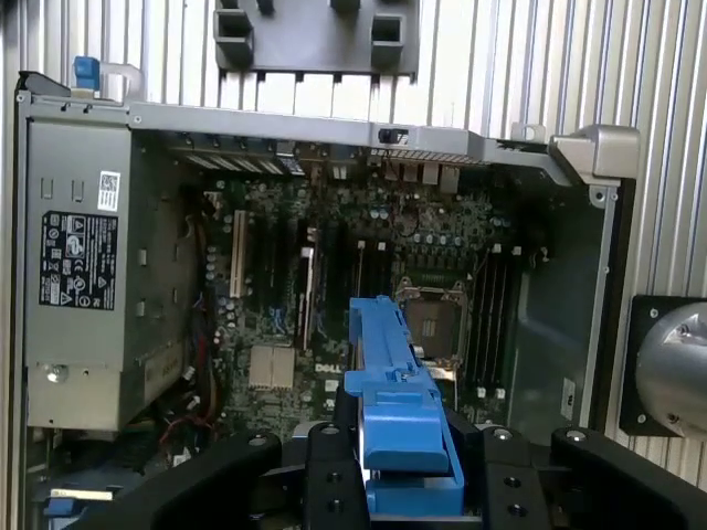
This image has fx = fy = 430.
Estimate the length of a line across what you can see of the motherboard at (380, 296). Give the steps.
Actual size ~ 31.0 cm
Endpoints: (216, 308), (517, 287)
Size in pixels = sqrt((517 - 216)**2 + (308 - 287)**2) = 302 px
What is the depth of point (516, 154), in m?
0.303
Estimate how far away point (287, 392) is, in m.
0.449
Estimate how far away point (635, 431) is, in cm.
48.6
